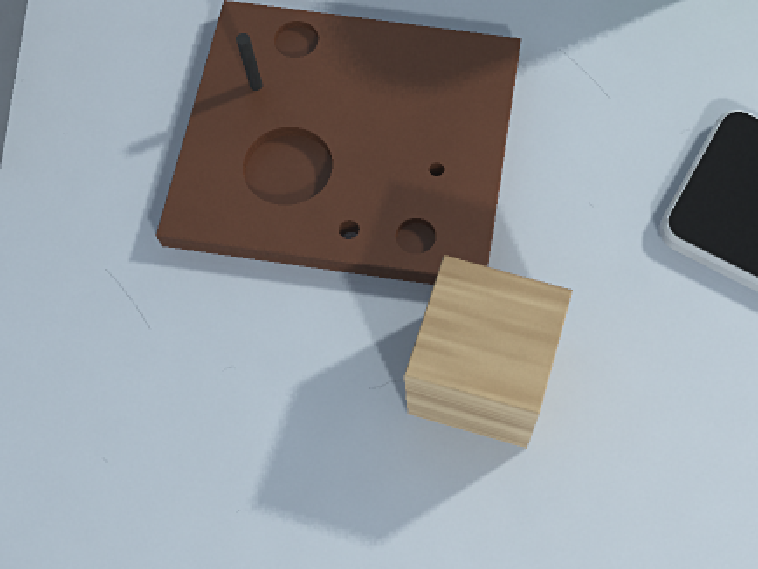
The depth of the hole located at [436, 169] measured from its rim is 0.7 cm.
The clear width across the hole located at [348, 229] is 0.8 cm.
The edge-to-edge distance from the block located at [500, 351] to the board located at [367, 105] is 0.8 cm.
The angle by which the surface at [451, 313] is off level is 0°.
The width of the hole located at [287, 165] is 3.6 cm.
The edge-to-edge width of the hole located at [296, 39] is 1.9 cm.
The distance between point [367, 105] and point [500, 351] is 13.4 cm.
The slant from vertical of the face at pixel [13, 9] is 0°.
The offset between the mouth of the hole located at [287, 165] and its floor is 0.6 cm.
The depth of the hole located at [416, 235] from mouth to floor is 0.4 cm.
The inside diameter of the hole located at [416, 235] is 1.6 cm.
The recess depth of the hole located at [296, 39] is 0.4 cm.
